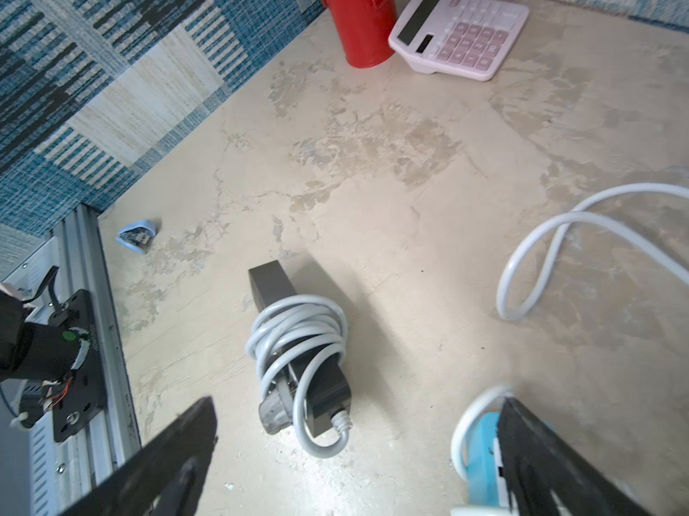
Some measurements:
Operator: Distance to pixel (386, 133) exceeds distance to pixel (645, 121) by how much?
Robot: approximately 115 millimetres
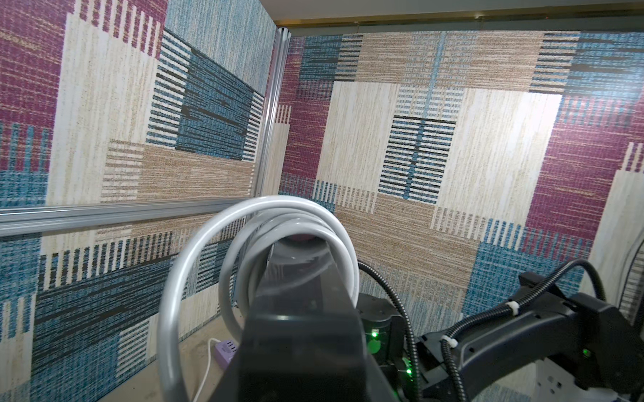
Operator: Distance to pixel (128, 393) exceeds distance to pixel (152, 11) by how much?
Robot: approximately 85 millimetres
